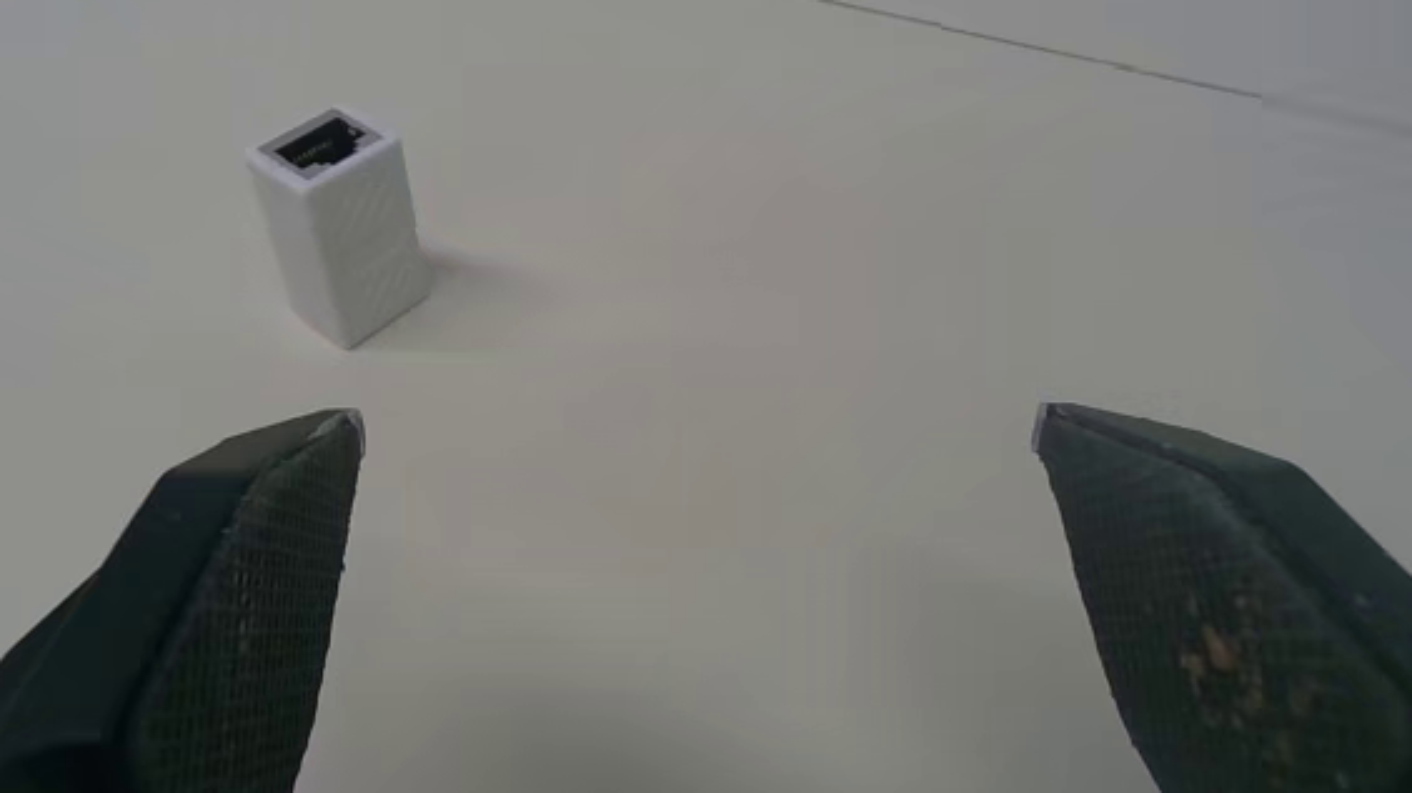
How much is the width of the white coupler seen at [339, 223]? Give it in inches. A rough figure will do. 1 in
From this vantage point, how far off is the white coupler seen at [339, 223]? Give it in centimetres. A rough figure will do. 17 cm
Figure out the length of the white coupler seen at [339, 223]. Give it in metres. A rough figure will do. 0.04 m
